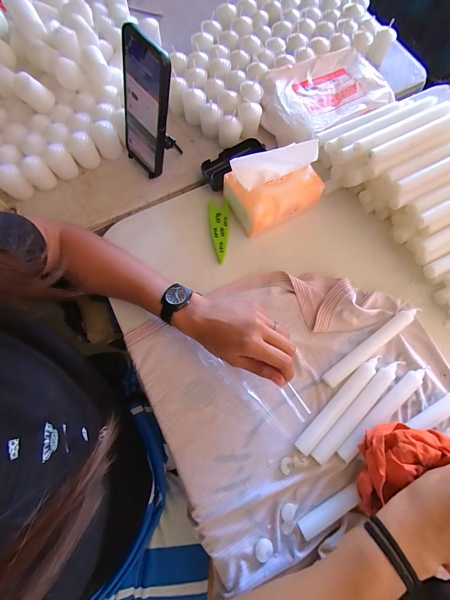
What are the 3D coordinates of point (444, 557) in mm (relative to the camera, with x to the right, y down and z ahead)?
(193, 226, 245)

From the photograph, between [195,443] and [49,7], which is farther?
[49,7]

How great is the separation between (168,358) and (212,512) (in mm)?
189

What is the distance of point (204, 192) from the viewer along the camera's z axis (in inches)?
17.87

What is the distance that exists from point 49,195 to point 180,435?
417 millimetres

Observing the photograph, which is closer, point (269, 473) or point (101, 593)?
point (269, 473)

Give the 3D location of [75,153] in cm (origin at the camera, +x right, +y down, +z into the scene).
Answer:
(-23.7, -23.1, 44.0)

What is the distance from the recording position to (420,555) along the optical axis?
0.245m

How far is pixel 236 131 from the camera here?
0.459 m

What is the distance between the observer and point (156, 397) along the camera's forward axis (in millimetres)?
365

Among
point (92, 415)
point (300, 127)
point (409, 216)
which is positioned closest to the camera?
point (92, 415)

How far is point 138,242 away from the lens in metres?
0.426

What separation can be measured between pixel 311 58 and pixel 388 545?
670 mm

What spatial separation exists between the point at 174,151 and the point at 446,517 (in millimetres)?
568

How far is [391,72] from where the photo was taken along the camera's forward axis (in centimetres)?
55.1

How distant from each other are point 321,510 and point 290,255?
0.330m

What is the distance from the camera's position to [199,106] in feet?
1.504

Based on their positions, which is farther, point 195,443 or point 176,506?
point 176,506

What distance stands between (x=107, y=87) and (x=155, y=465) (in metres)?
0.635

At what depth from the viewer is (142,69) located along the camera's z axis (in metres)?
0.338

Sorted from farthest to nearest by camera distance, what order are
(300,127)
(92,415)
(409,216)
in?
(300,127), (409,216), (92,415)

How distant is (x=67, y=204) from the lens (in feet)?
1.467

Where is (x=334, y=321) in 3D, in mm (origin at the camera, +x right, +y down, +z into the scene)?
(151, 30, 384)
